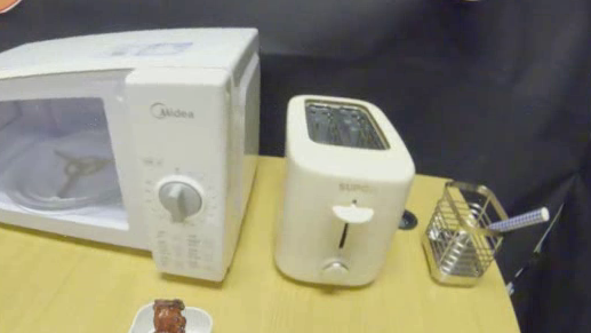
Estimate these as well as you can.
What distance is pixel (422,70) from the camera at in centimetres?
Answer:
67.8 cm
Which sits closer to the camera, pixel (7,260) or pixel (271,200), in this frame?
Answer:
pixel (7,260)
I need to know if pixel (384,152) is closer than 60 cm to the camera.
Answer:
yes
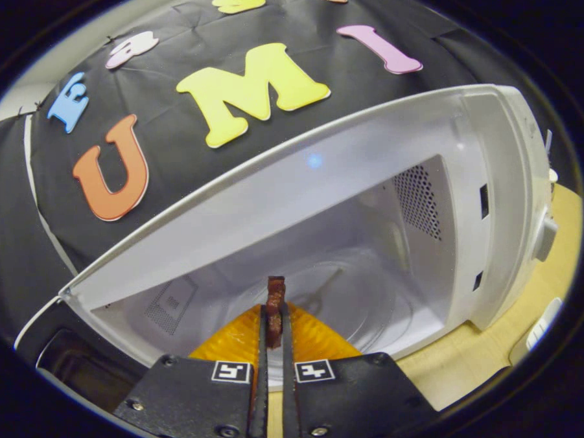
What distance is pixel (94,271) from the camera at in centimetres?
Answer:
8.8 cm
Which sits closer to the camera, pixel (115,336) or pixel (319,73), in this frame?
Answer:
pixel (115,336)
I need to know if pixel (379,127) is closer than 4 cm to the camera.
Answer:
no
